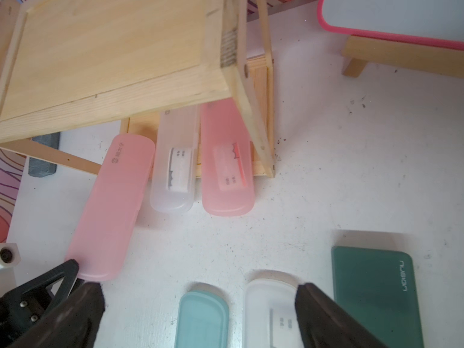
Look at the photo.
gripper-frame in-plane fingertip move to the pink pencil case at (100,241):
left by 13.8 centimeters, down by 10.2 centimeters
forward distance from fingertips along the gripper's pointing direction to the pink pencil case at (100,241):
14.5 centimeters
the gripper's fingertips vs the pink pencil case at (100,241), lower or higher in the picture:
lower
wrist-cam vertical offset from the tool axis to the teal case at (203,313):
down by 20.2 centimeters
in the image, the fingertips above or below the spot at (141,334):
above
